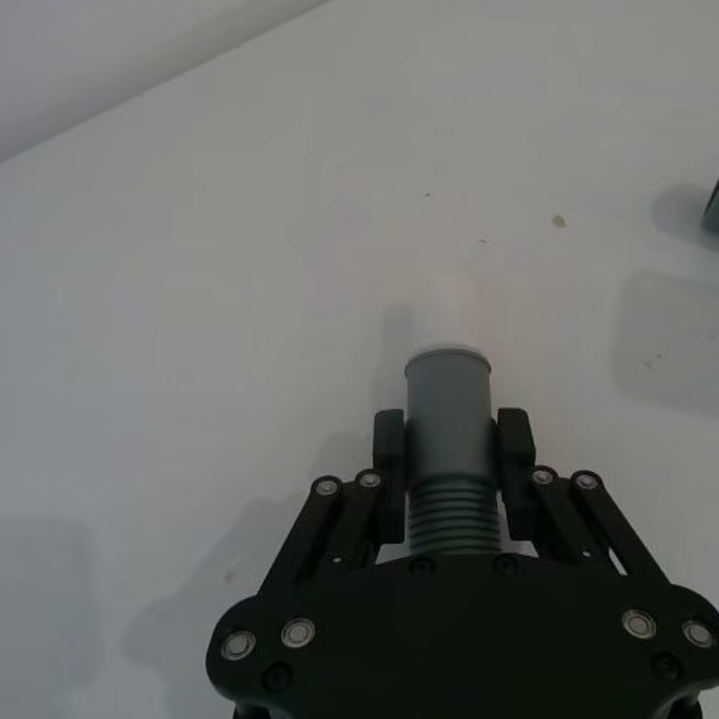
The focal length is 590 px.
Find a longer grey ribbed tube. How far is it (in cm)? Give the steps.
Pixel: (453, 517)
Opposite edges: (410, 452), (492, 449)
Span in pixels = √((492 - 410)² + (452 - 449)²) = 82 px
Physical span ≈ 2.2 cm
Distance from the camera = focal length · physical span / span in pixels = 590 · 2.2 / 82 = 15.8 cm
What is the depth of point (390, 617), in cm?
10.1
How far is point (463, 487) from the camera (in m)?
0.151
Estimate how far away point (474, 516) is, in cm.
14.7
